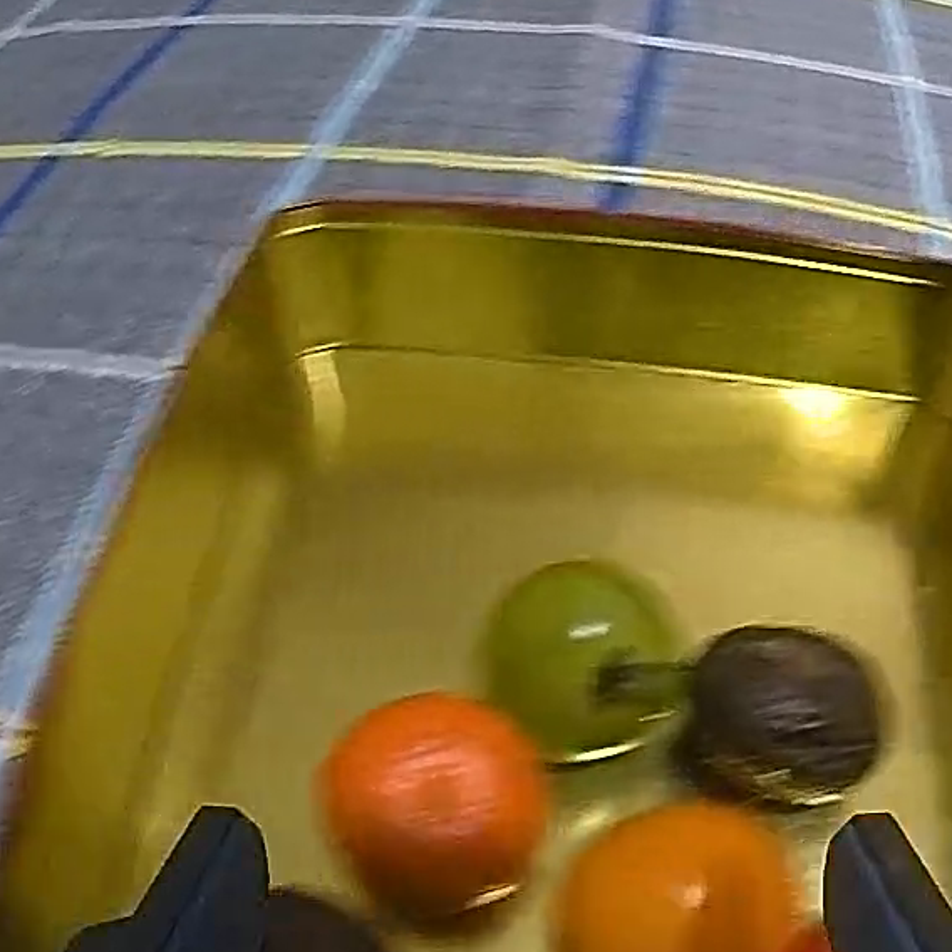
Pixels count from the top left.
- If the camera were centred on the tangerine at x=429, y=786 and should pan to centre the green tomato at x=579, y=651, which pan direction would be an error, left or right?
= left
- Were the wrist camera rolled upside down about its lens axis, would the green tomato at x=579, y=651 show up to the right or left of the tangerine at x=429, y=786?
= left
